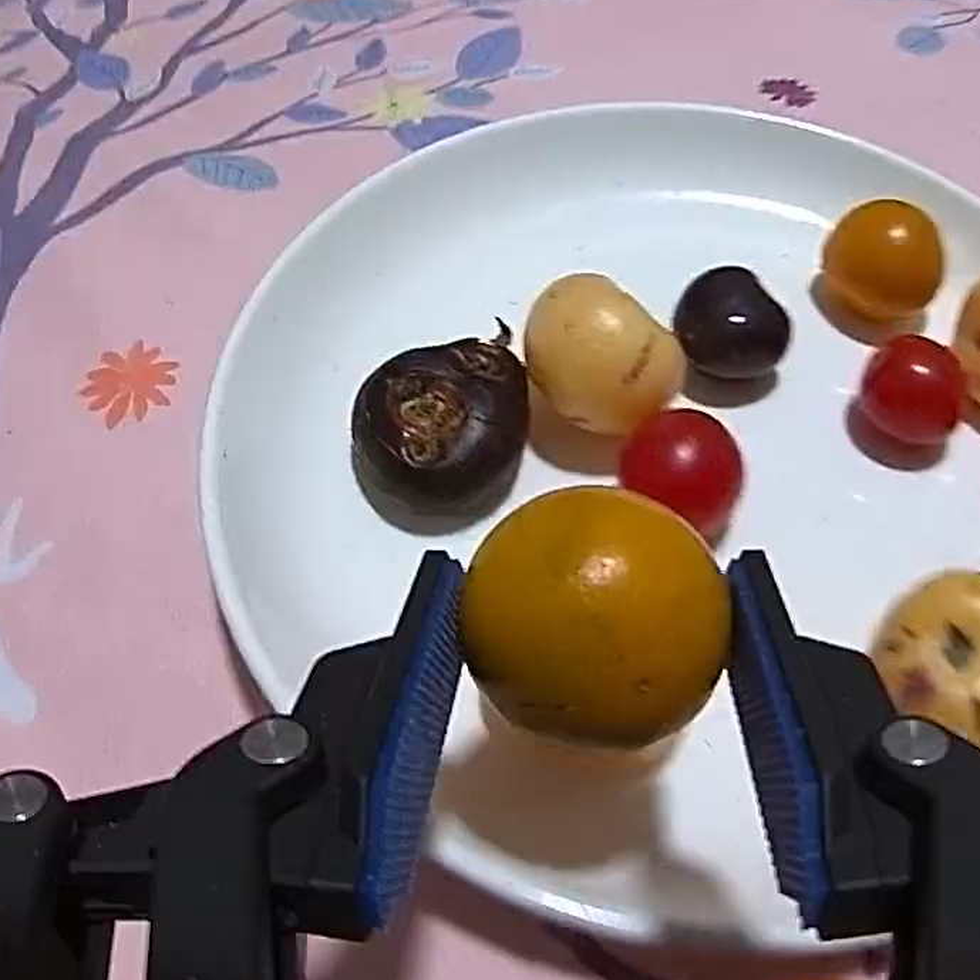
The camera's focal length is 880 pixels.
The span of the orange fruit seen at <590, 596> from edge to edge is 3 centimeters.
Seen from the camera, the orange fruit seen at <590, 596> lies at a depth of 10 centimeters.
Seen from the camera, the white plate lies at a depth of 26 centimeters.
